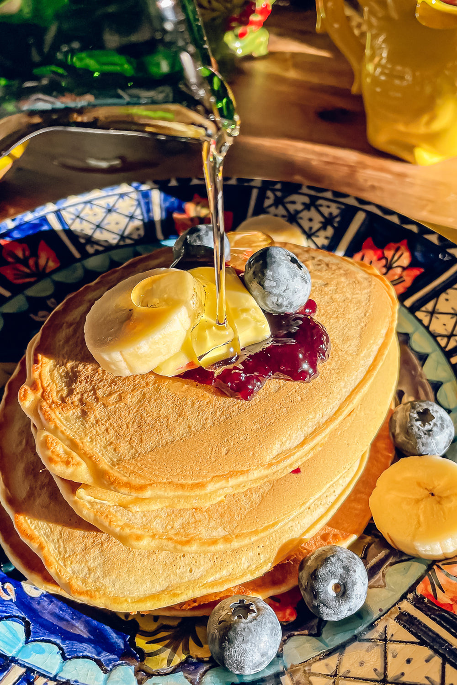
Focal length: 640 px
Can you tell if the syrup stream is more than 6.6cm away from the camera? Yes.
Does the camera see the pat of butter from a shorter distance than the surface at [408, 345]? Yes.
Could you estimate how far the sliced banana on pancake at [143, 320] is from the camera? ~15.5cm.
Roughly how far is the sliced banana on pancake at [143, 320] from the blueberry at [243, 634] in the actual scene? ~7.9cm.
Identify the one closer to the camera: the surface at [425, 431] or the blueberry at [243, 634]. The blueberry at [243, 634].
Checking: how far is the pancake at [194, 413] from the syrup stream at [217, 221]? ~5.0cm.
